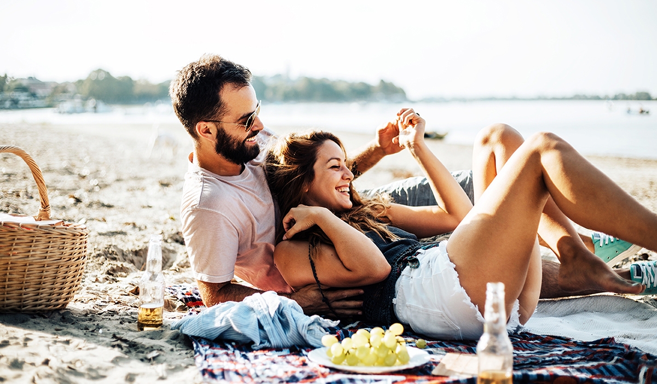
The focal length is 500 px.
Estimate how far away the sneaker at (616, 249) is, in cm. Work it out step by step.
Opposite edges: (592, 232), (640, 249)
True size across the view ≈ 36.4 cm
Size in pixels = √((640 − 592)² + (249 − 232)²) = 51 px
Distance from the camera = focal length × true size / size in pixels = 500 × 36.4 / 51 = 356.9 cm
